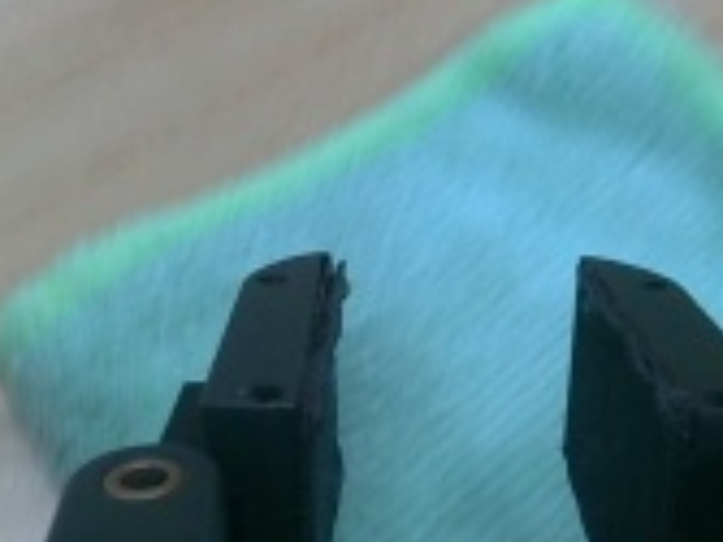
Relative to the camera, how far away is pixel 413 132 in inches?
6.12

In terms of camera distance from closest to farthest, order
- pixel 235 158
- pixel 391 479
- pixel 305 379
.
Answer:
pixel 305 379 → pixel 391 479 → pixel 235 158

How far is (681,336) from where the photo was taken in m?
0.083

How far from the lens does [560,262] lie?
0.140m

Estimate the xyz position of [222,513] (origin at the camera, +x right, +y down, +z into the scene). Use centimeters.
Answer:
(-1.0, 1.8, 6.9)

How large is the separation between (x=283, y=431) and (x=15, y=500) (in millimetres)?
66

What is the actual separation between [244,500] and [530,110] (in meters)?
0.101

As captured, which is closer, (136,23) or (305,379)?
(305,379)

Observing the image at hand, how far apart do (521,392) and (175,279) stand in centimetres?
4.9

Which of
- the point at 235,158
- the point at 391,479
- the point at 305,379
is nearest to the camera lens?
the point at 305,379

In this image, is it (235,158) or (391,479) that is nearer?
(391,479)

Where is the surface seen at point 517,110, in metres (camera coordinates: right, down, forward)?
(0.026, -0.027, 0.159)

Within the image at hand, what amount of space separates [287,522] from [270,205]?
75 millimetres

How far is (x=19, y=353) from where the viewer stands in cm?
12.8

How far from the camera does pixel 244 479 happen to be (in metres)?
0.077

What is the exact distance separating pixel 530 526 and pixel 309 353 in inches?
1.58

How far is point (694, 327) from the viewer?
8.5cm

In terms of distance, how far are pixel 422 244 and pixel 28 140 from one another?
6.4 cm

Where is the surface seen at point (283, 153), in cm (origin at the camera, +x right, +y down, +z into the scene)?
(-1.2, -1.8, 15.3)

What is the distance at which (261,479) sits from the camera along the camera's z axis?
0.253 ft

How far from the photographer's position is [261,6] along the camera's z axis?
16.6 cm

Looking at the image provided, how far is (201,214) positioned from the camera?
14.5 centimetres

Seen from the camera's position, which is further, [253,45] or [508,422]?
[253,45]
